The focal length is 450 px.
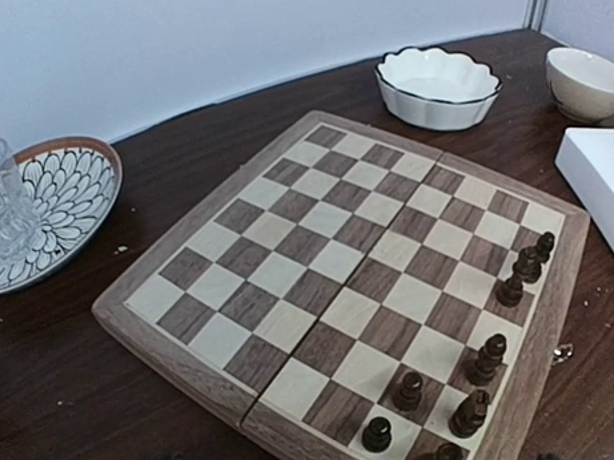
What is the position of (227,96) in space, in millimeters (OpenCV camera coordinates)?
(-104, -171, 555)

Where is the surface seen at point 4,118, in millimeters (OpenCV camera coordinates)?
(-340, -126, 418)

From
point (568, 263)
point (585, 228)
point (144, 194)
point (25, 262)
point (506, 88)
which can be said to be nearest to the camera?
point (568, 263)

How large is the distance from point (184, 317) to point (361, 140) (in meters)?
0.23

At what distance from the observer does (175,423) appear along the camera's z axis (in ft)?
0.85

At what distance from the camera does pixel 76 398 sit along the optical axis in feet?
0.89

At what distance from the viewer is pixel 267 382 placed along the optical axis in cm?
24.9

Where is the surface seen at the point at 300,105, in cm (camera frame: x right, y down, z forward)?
(-0.9, -14.3, 50.5)

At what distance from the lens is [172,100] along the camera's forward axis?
1.706ft

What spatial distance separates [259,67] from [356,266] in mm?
354

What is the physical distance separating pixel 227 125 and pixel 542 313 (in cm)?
37.0

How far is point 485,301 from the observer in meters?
0.28

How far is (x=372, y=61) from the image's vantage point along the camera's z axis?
1.910ft

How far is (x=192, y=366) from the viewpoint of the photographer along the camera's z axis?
25.8 centimetres

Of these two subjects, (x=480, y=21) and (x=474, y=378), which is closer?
(x=474, y=378)

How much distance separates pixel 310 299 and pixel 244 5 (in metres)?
0.38

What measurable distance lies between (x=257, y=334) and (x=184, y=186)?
0.648ft

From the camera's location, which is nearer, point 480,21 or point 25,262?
point 25,262

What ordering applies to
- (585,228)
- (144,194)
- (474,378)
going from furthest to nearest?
(144,194)
(585,228)
(474,378)

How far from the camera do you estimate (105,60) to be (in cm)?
44.7

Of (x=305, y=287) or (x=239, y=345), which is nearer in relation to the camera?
(x=239, y=345)

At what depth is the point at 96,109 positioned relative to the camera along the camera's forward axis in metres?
0.47

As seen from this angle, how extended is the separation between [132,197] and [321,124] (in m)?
0.20
